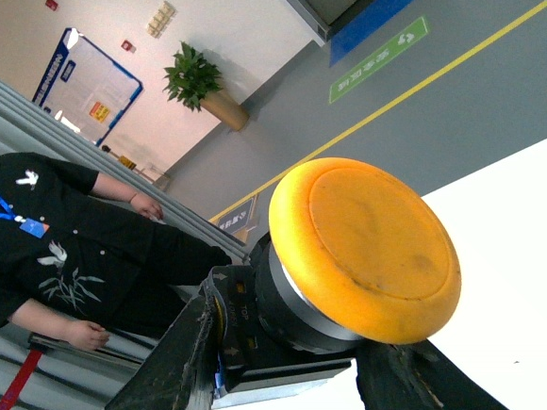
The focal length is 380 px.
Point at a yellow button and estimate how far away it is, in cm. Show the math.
Location: (363, 248)
Edges: (288, 173), (442, 326)
Size in pixels = √((442 − 288)² + (326 − 173)²) = 217 px
Physical size ≈ 4.0 cm
Distance from the camera = focal length × physical size ÷ size in pixels = 380 × 4.0 ÷ 217 = 7.0 cm
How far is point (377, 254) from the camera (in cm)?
6.7
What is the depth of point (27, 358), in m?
1.38
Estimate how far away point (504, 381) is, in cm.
32.9
